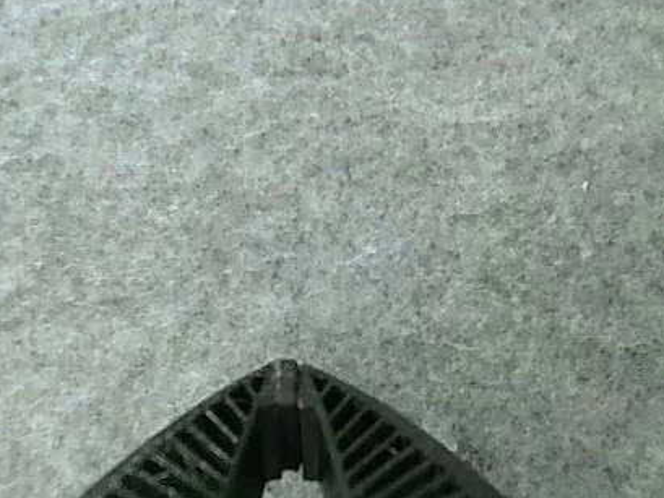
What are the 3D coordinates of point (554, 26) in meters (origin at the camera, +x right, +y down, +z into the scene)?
(0.043, -0.043, 0.143)

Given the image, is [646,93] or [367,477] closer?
[367,477]

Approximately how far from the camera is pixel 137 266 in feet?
0.47

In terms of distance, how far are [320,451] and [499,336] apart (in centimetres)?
4.4

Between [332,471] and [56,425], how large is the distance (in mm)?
67

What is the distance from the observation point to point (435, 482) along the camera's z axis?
0.09 m

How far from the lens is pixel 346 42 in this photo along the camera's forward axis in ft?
0.48

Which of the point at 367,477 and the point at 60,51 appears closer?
the point at 367,477

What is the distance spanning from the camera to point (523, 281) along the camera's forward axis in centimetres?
13.6

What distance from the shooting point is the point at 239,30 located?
14.9 centimetres

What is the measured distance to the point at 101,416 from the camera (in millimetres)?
140

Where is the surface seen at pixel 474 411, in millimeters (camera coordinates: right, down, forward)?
(26, 29, 133)

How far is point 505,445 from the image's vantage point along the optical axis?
0.13 m

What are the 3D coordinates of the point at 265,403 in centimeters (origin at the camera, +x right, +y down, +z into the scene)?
(-1.0, 2.4, 11.3)

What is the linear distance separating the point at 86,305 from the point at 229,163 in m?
0.04

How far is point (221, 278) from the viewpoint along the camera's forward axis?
0.14 meters

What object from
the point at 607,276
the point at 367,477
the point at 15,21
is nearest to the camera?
the point at 367,477

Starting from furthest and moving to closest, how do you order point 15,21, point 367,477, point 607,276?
point 15,21
point 607,276
point 367,477

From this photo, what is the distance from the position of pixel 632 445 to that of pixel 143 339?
0.299 feet

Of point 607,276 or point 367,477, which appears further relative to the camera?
point 607,276

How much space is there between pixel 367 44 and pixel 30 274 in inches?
3.16

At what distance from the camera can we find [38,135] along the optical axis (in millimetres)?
150

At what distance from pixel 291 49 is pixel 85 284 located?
0.202 ft
